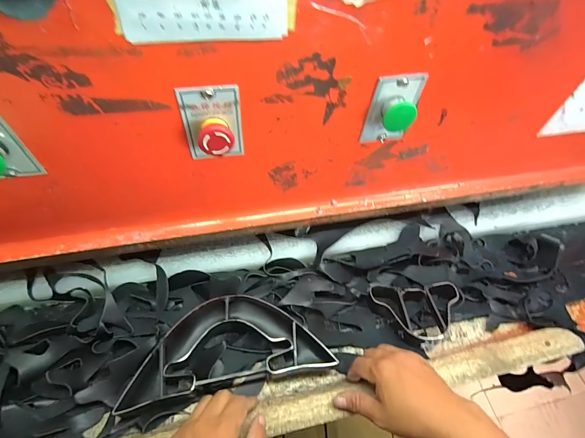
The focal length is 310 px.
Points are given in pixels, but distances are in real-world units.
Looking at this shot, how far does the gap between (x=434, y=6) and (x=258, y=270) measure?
1.293ft

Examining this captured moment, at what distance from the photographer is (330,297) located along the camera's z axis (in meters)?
0.49

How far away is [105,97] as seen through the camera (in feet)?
0.94

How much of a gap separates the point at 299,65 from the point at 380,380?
34.2 cm

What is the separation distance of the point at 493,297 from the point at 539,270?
0.410 feet

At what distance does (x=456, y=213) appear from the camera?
0.58 metres

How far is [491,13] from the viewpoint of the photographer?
0.30 meters

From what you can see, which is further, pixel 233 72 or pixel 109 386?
pixel 109 386

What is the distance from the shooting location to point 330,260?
0.53m

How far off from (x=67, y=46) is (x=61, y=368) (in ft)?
1.25

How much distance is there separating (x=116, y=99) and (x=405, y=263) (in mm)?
473

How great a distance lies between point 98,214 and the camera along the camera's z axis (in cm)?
40.9

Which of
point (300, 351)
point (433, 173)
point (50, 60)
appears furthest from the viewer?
point (433, 173)

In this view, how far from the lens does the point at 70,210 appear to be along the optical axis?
0.39m

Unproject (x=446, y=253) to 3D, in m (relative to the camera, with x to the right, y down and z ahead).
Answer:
(0.258, 0.058, 0.520)

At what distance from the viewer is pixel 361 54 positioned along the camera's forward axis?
12.19 inches

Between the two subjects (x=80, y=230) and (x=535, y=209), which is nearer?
(x=80, y=230)

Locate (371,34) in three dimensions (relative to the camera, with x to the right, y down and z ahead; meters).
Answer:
(0.076, -0.177, 0.296)

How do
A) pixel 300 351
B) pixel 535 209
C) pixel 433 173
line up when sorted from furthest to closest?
1. pixel 535 209
2. pixel 433 173
3. pixel 300 351

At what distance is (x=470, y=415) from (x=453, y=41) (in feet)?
1.23

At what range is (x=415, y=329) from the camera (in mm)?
459

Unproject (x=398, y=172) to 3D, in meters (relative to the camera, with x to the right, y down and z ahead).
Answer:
(0.167, -0.073, 0.489)

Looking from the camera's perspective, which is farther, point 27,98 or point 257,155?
point 257,155
